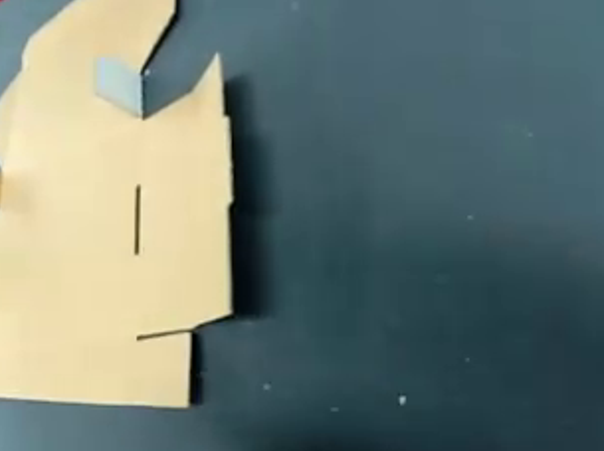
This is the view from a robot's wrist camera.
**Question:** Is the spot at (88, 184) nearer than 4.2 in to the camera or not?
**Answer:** no

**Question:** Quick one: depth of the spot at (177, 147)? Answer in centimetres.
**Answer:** About 22.9 cm from the camera.

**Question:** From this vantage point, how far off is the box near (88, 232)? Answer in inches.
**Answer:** 9.7 in.

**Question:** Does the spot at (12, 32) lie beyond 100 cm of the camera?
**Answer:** no

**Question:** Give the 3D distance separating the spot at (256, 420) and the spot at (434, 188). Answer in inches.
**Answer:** About 5.0 in.

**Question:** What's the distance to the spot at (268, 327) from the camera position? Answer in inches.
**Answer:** Looks like 7.1 in.

